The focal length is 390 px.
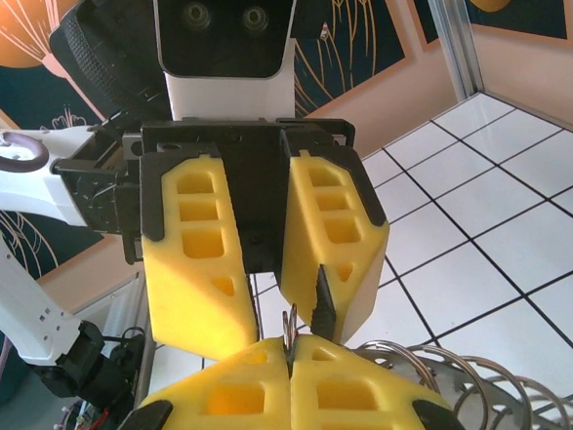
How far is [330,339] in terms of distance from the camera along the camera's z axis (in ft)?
0.327

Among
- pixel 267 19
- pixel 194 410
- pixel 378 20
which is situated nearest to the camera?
pixel 194 410

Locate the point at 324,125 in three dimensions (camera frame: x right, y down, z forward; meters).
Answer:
(0.017, -0.040, 0.172)

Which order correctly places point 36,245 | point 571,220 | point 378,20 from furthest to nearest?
point 36,245 > point 378,20 > point 571,220

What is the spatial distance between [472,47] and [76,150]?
69.1 centimetres

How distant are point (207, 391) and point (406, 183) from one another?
0.596 m

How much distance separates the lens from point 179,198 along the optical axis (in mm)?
112

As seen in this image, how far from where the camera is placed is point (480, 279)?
43.1cm

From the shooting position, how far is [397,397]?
0.063m

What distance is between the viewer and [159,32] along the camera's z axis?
0.128 m

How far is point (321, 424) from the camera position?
56 mm

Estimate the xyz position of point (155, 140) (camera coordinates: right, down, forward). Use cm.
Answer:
(-4.8, -2.7, 14.0)

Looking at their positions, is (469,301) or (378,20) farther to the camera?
(378,20)

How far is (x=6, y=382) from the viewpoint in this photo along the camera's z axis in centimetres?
71.6

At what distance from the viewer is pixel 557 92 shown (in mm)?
542

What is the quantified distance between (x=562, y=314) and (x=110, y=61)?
423mm

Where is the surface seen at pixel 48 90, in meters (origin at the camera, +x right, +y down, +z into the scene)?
(-0.404, -0.212, 0.645)

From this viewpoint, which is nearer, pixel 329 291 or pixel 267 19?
pixel 329 291

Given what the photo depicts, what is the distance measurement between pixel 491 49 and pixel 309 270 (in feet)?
2.265

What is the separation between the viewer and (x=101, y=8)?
0.178 metres

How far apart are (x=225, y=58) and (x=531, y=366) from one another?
37.0cm

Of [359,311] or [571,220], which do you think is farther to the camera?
[571,220]

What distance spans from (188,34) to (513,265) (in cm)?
42.4
